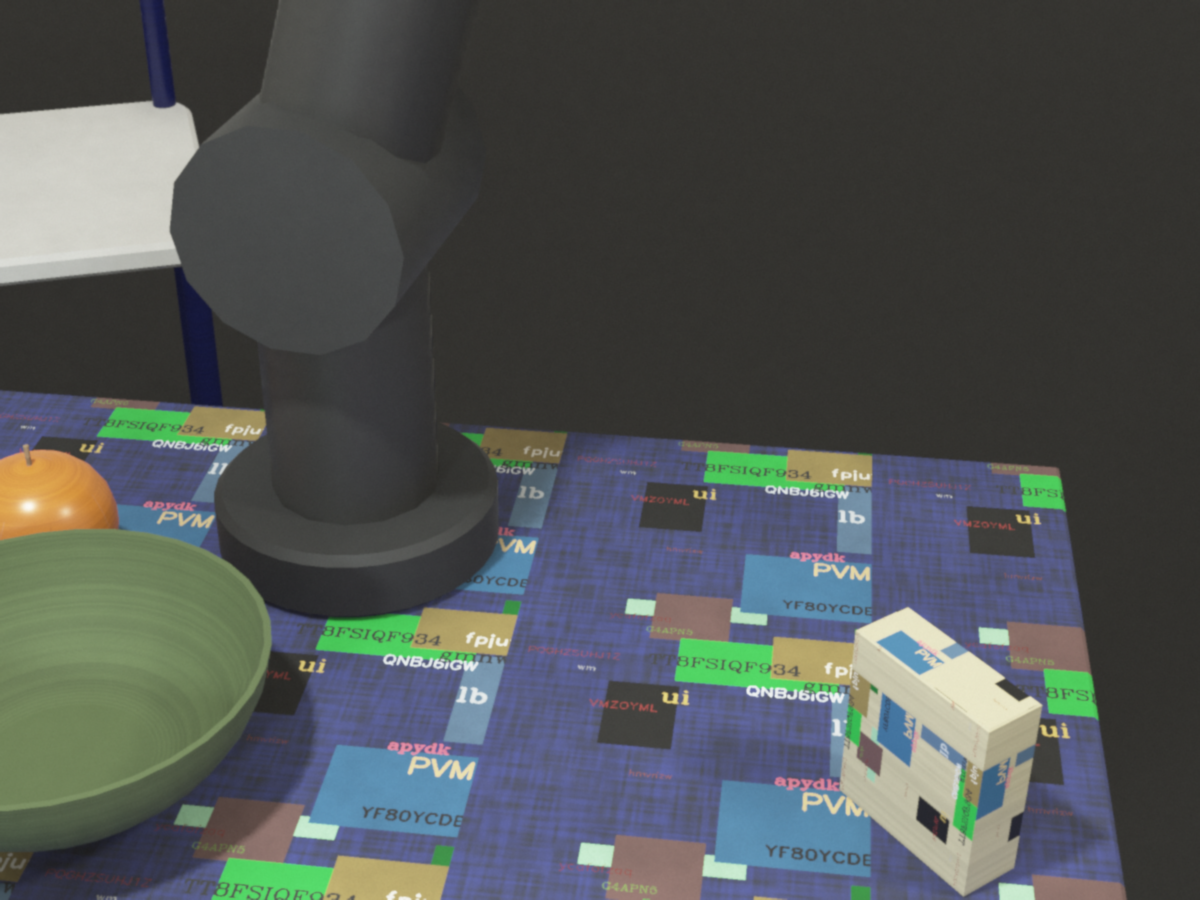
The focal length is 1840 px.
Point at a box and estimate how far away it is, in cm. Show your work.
Position in the image: (938, 749)
Opposite edges: (850, 689), (1022, 815)
Size in pixels = √((1022 − 850)² + (815 − 689)²) = 213 px
True size ≈ 8.0 cm
Depth = focal length × true size ÷ size in pixels = 1840 × 8.0 ÷ 213 = 69.1 cm
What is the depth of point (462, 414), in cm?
252.6
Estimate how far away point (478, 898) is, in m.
0.696
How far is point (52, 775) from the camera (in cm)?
74.7
